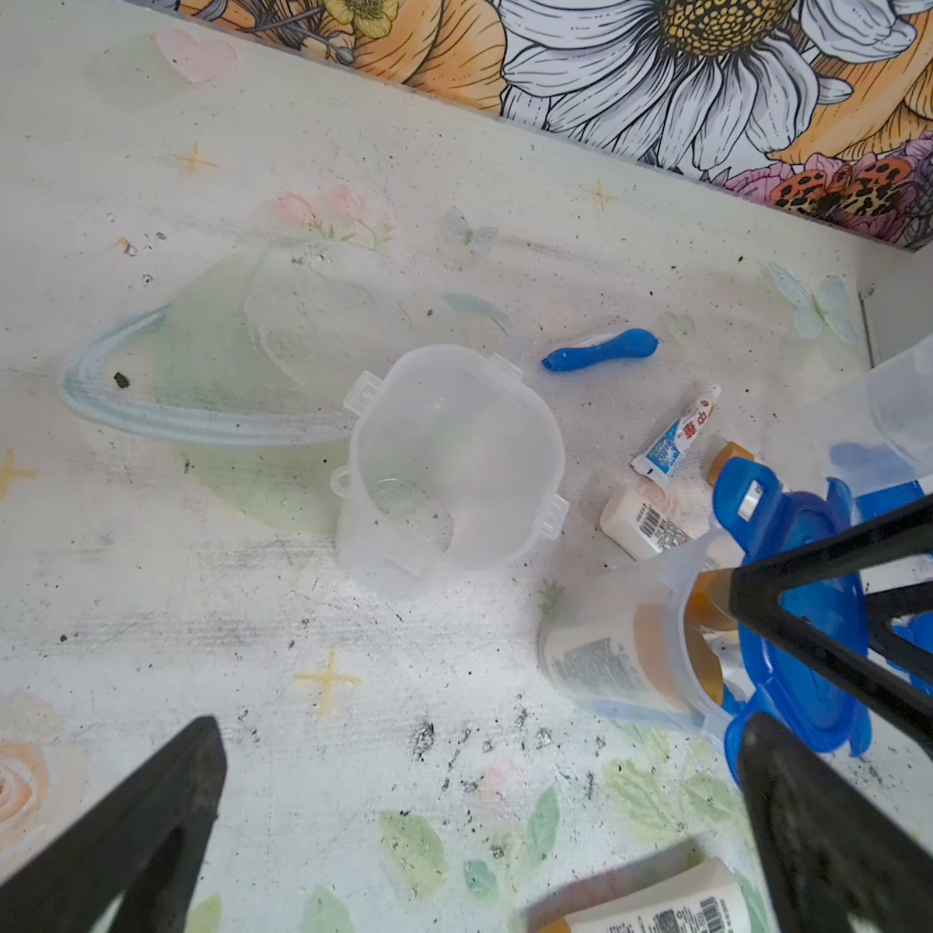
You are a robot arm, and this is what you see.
left/right distance from the fingertips to the packed cup at pixel (614, 654)
(1) 5.6 centimeters left
(2) 5.6 centimeters right
Answer:
(2)
For this image, determine the depth of the packed cup at pixel (614, 654).
(1) 23.2 centimeters
(2) 10.8 centimeters
Answer:
(1)
